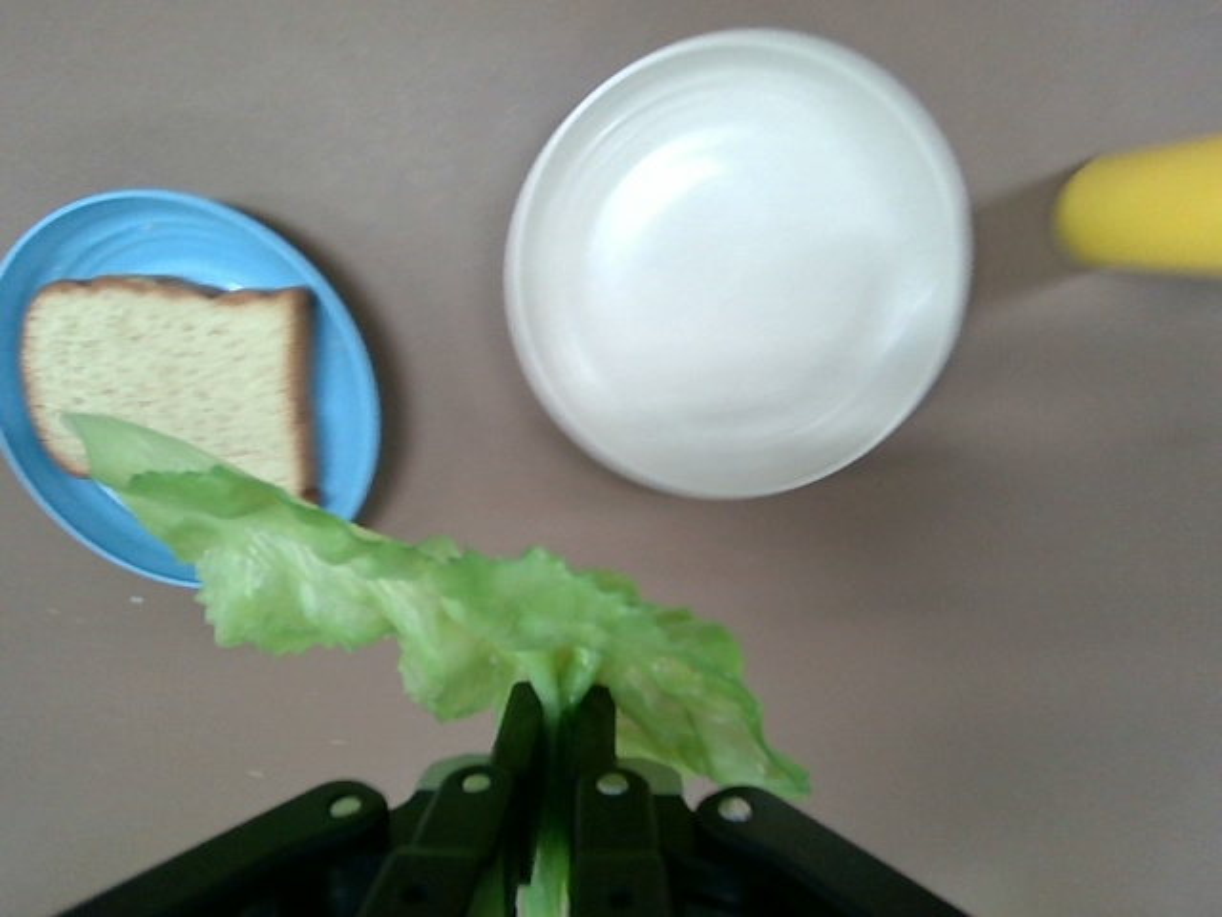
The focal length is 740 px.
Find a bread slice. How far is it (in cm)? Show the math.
Position in the image: (188, 362)
Opposite edges: (21, 373), (309, 392)
Size in pixels = √((309 - 21)² + (392 - 373)²) = 289 px
Actual size ≈ 14.6 cm
Depth = focal length · actual size / size in pixels = 740 · 14.6 / 289 = 37.4 cm
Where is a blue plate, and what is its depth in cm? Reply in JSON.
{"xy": [142, 230], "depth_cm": 34.6}
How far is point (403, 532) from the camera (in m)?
0.40
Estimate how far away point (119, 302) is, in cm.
34.9
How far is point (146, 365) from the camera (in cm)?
35.7
